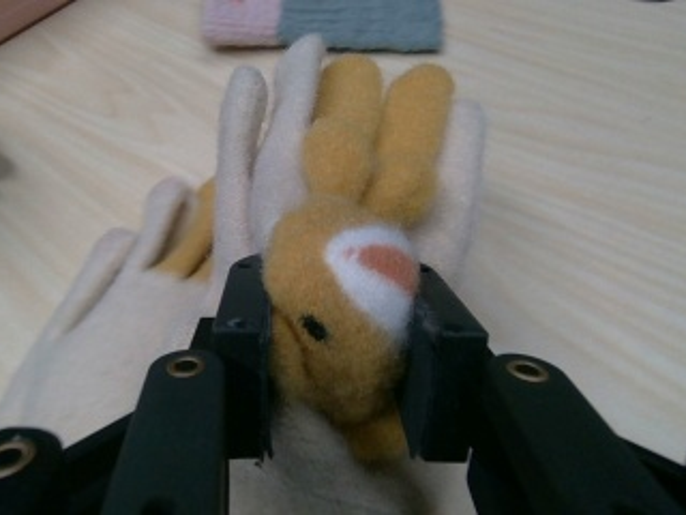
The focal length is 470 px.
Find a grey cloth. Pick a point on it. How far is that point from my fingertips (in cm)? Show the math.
Where the fingertips would meet: pixel (319, 284), depth ≈ 11.2 cm
Grey cloth: pixel (356, 24), depth ≈ 28.3 cm
Ahead = object depth - fingertip depth = 28.3 - 11.2 = 17.1 cm
Right of the fingertips ≈ 3.7 cm
Down from the fingertips ≈ -14.8 cm
Straight-line distance = √(ahead² + right² + down²) = √(17.1² + 3.7² + (-14.8)²) = 22.9 cm
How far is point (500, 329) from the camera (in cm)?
18.3
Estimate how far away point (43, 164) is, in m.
0.26
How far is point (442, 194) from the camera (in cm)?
12.5
